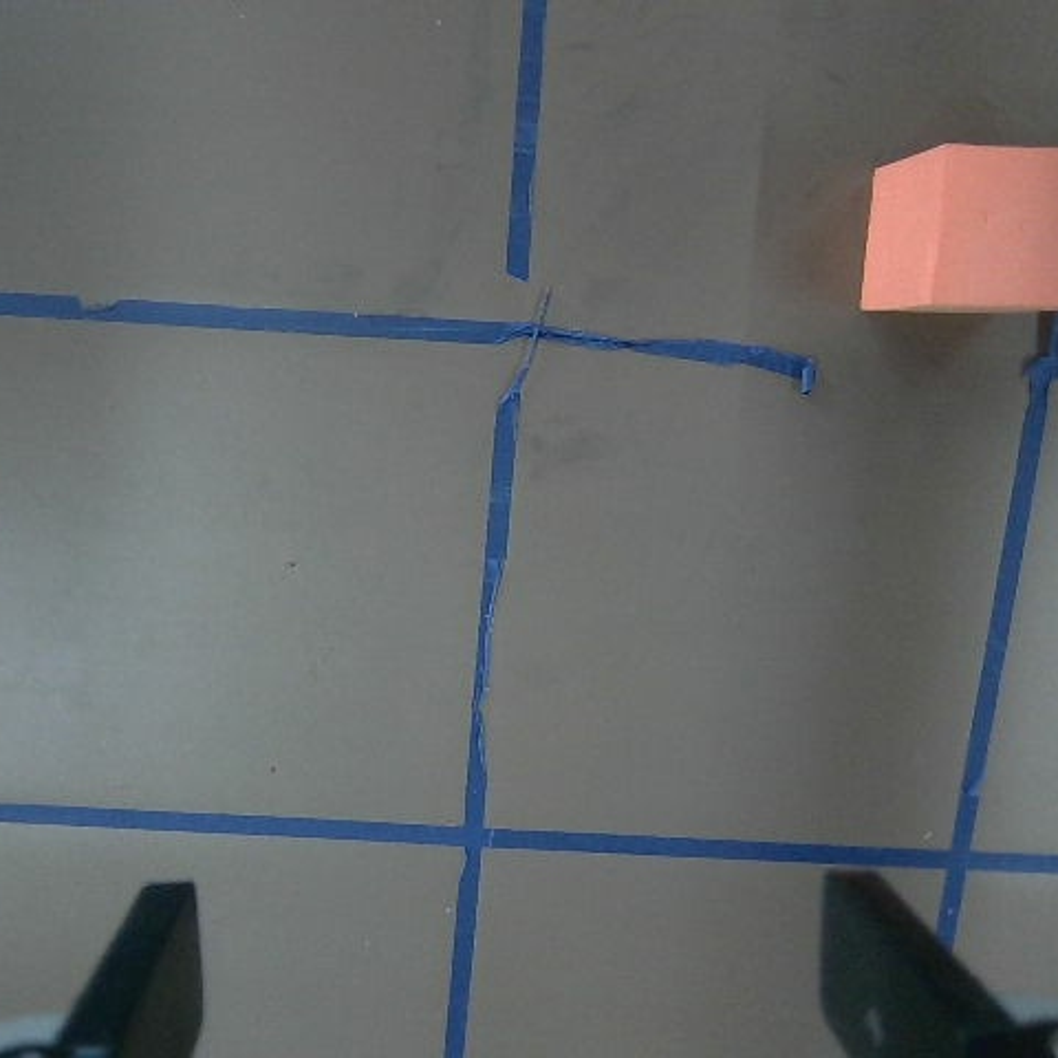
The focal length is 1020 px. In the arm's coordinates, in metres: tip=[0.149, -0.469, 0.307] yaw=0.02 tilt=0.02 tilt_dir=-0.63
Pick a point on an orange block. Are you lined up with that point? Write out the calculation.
Orange block: pixel (979, 230)
Spot straight below the gripper: (446, 579)
Error right in the picture ≈ 0.202 m
Error up in the picture ≈ 0.139 m
Picture right, in the arm's axes = (cos(yaw), sin(yaw)) = (cos(0.02), sin(0.02)) = (1.000, 0.020)
Picture up, in the arm's axes = (-sin(yaw), cos(yaw)) = (-0.020, 1.000)
Move = error right × picture right + error up × picture up = 0.202 × (1.000, 0.020) + 0.139 × (-0.020, 1.000) = (0.199, 0.143) m
New position = tip + move = (0.149, -0.469) + (0.199, 0.143) = (0.348, -0.326) m
Length of the move = √(0.199² + 0.143²) = 0.245 m
Lined up (within 0.02 m)? 0.245 ≥ 0.02, so no
